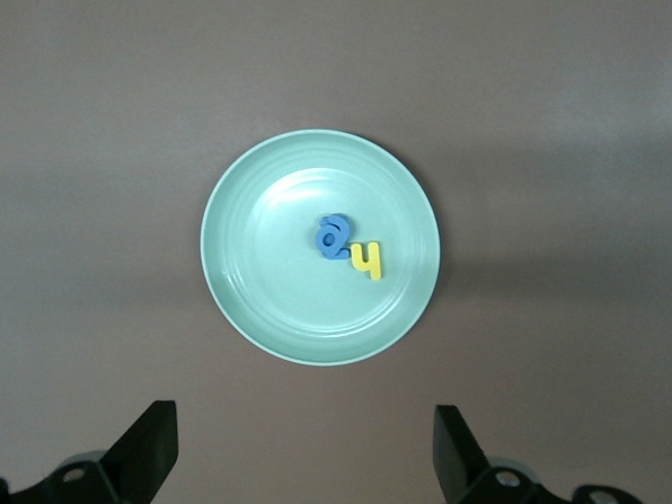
- nearer of the point at (x=259, y=503) and the point at (x=365, y=344): the point at (x=365, y=344)
- the point at (x=584, y=171) compared to the point at (x=563, y=458), nearer: the point at (x=584, y=171)
- the point at (x=210, y=159) distance from lens: 0.38 metres
- the point at (x=21, y=151) observed depth: 0.40 metres
- the point at (x=264, y=315) camera depth: 0.39 metres
- straight-line distance the point at (x=563, y=458) to the point at (x=584, y=171): 0.26 metres
- distance between the point at (x=259, y=503) and the point at (x=264, y=315): 0.21 metres
